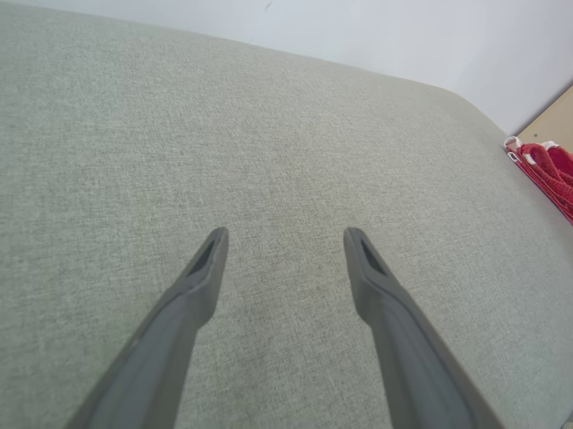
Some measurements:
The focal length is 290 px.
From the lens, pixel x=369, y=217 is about 20 centimetres away.
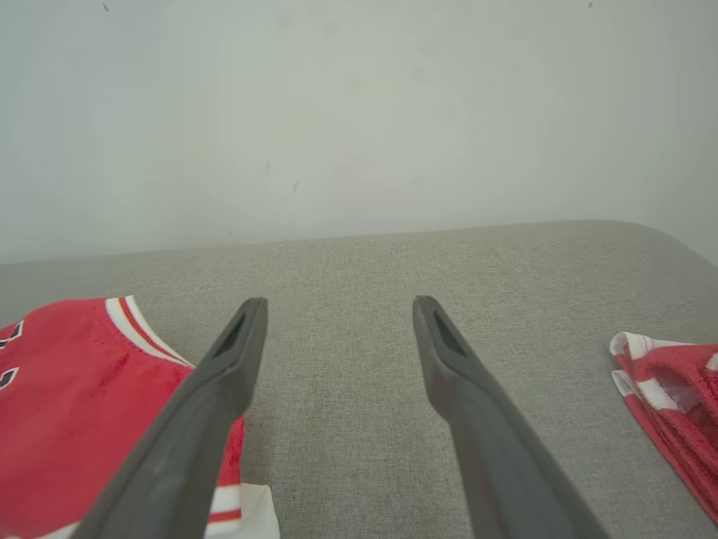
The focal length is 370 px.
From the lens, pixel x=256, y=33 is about 41 centimetres away.
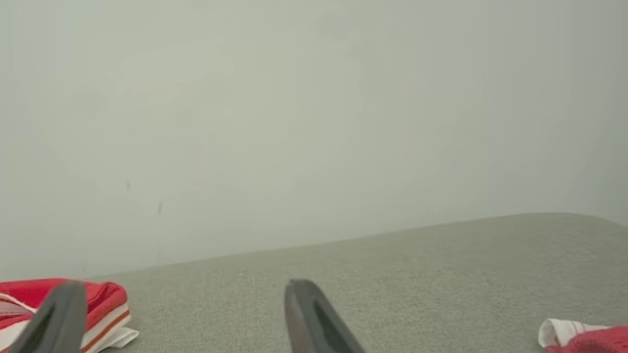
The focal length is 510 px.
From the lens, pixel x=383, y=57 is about 57 centimetres away.
